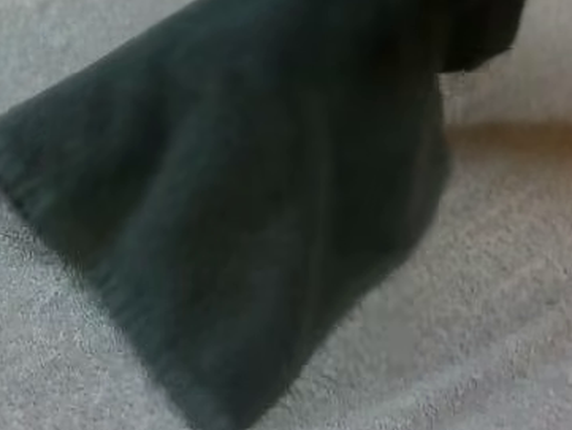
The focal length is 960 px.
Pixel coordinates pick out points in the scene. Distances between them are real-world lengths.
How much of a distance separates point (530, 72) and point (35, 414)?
329 millimetres

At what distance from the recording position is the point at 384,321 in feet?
1.401

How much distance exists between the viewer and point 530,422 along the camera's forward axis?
1.327 feet

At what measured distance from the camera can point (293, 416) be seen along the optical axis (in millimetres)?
389

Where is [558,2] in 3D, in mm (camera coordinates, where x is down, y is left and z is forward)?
(-125, -161, 587)

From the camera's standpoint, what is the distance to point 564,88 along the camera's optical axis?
539 mm

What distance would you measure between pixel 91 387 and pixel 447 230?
18.6cm

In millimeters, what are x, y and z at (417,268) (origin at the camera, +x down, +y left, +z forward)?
(25, -61, 449)

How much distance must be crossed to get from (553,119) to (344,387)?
208 mm

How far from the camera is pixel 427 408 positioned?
0.400 m

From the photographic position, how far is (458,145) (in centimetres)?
50.0

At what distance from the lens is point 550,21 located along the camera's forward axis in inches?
22.62

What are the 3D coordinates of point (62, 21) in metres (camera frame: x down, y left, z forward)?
(-0.102, 0.118, 0.513)

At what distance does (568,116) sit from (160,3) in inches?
8.98

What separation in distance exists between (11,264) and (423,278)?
184 millimetres

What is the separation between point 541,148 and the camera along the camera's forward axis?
0.508m

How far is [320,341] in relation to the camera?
41.7cm

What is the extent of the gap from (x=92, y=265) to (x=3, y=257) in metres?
0.038

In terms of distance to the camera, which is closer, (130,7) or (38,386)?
(38,386)
